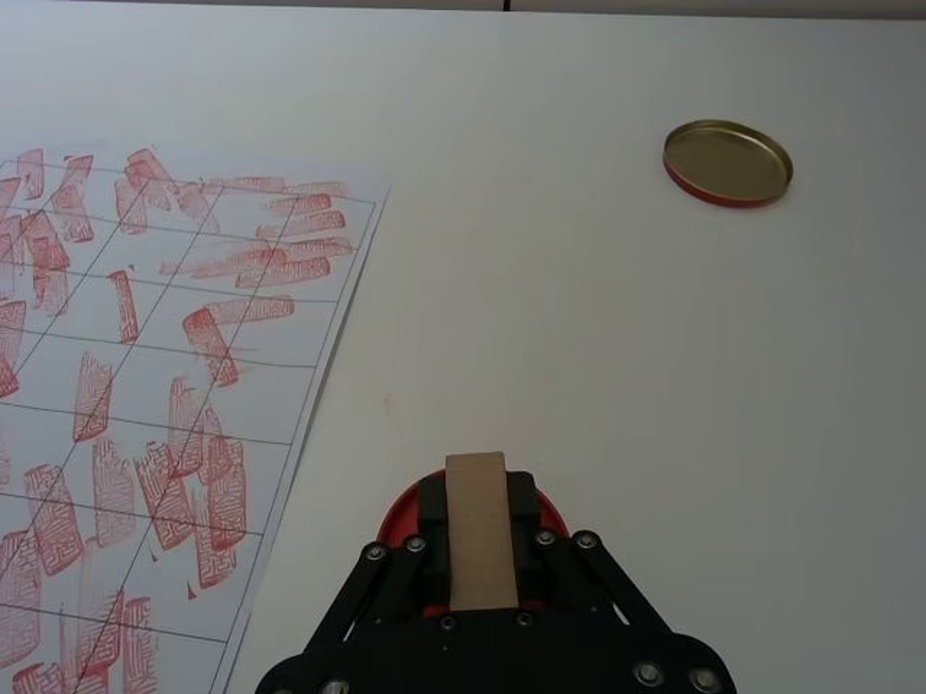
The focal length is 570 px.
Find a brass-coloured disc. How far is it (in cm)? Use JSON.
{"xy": [725, 162], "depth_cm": 29.3}
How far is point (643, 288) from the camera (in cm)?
24.9
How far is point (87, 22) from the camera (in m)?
0.361
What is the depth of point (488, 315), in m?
0.240
